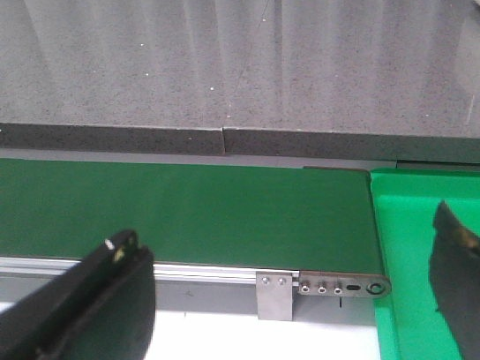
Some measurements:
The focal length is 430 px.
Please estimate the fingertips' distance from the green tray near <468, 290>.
44 mm

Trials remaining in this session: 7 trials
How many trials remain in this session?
7 trials

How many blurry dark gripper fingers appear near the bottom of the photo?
Two blurry dark gripper fingers appear near the bottom of the photo.

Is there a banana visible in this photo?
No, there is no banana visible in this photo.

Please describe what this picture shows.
The picture shows a dark green flat panel with a metal rail along its front edge, a brighter green tray-like object to its right, a speckled grey surface behind, and two blurry dark gripper fingers in the foreground.

